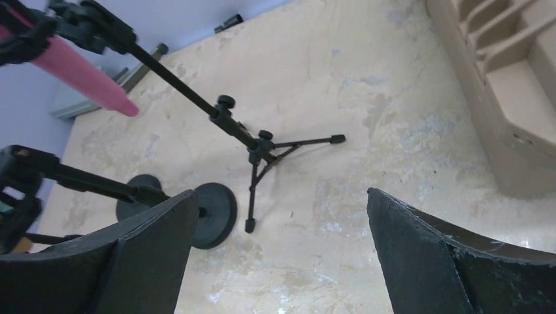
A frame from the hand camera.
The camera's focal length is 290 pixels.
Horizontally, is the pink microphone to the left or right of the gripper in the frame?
Left
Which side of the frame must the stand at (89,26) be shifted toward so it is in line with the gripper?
Right
